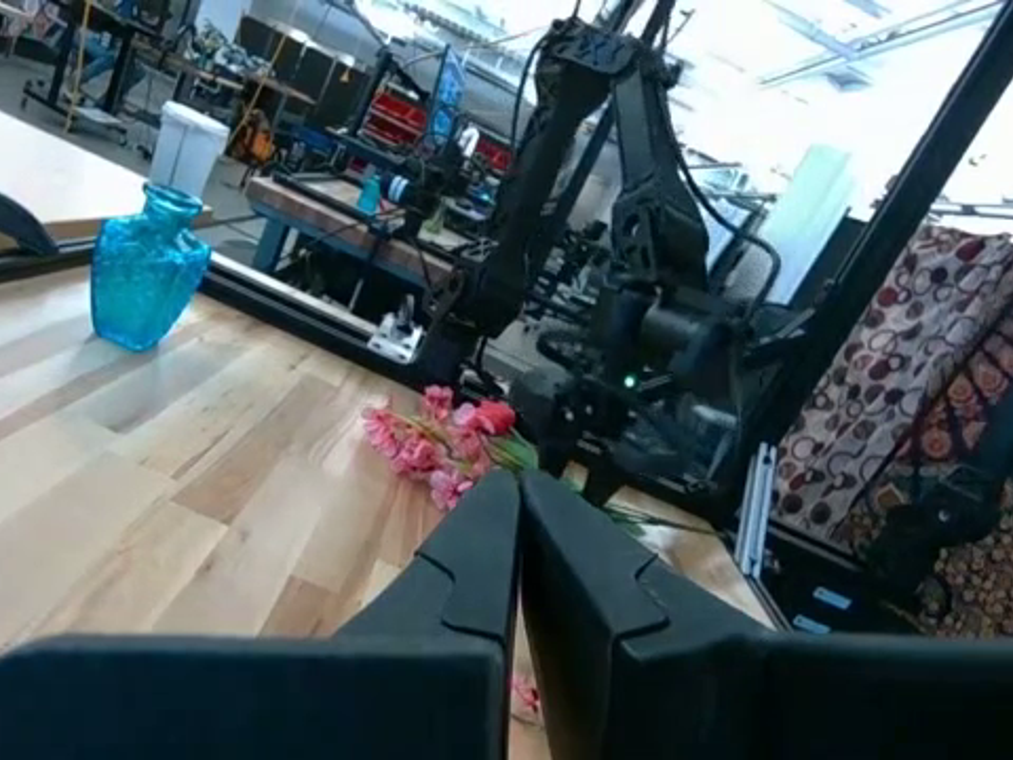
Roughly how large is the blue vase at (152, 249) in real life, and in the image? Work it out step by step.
Physical size ≈ 12.9 cm
Endpoints: (112, 339), (179, 191)
Size in pixels = √((179 - 112)² + (339 - 191)²) = 162 px
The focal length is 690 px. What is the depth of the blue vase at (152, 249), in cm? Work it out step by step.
Depth = focal length × physical size / size in pixels = 690 × 12.9 / 162 = 54.9 cm
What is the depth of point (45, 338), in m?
0.506
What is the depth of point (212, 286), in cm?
74.7
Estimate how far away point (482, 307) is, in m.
0.731
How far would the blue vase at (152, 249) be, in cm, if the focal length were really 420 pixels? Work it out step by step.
Depth = focal length × physical size / size in pixels = 420 × 12.9 / 162 = 33.4 cm
